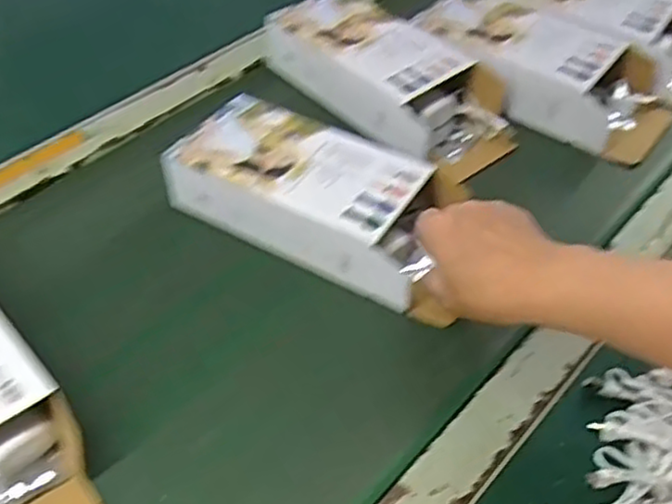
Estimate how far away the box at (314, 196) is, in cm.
54.2
